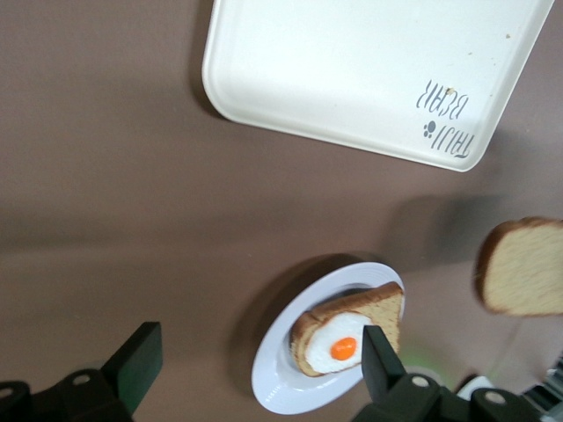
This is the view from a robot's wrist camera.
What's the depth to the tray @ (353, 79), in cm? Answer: 30.6 centimeters
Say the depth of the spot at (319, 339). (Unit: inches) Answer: 15.3 inches
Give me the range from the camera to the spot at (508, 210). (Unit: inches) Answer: 22.1 inches
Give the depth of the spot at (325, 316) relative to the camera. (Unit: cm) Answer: 38.8 centimeters
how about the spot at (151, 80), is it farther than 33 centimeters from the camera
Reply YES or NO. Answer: NO
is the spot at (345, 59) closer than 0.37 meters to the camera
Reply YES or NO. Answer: YES
